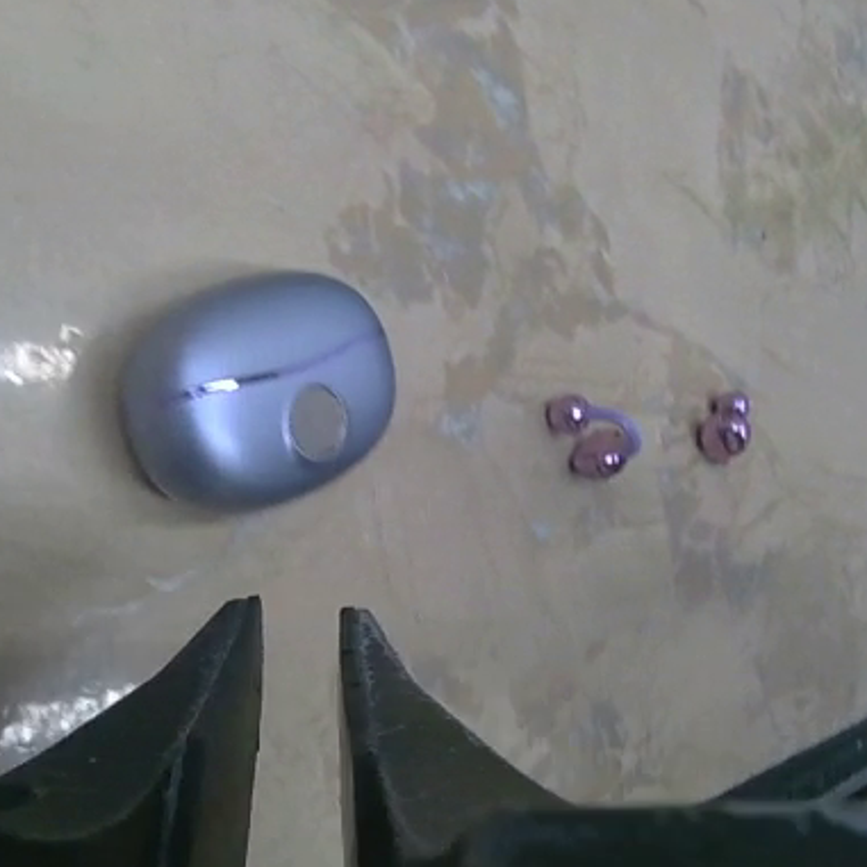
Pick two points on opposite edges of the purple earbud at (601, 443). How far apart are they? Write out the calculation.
True span: about 2.6 cm
Endpoints: (578, 396), (615, 471)
Apparent span = sqrt((615 - 578)^2 + (471 - 396)^2) = 84 px
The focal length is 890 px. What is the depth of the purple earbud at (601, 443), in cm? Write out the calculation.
Depth = focal length * true span / apparent span = 890 * 2.6 / 84 = 27.5 cm
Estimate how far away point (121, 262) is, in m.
0.18
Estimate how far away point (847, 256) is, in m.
0.44
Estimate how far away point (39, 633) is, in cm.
17.1
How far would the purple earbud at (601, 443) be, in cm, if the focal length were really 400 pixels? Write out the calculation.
Depth = focal length * true span / apparent span = 400 * 2.6 / 84 = 12.4 cm
